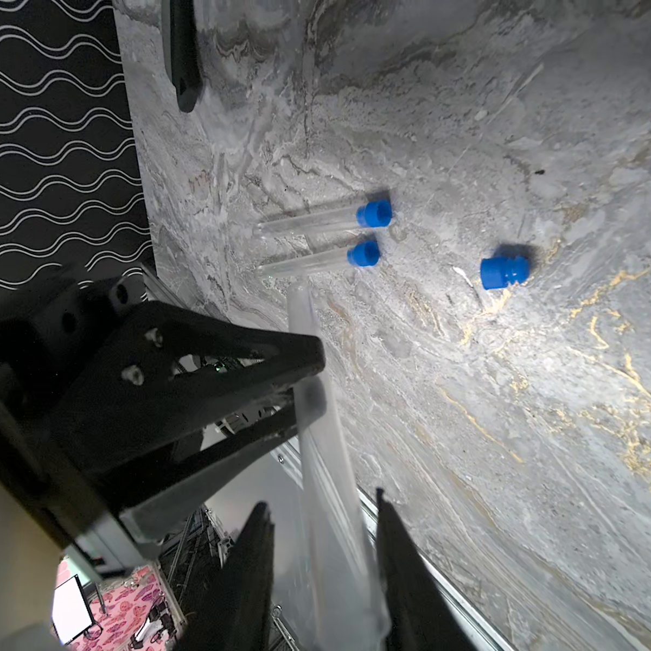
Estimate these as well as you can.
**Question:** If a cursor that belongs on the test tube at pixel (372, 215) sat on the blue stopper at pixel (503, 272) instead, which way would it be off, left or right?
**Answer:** right

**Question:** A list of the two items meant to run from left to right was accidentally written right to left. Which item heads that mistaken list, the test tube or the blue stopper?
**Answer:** the blue stopper

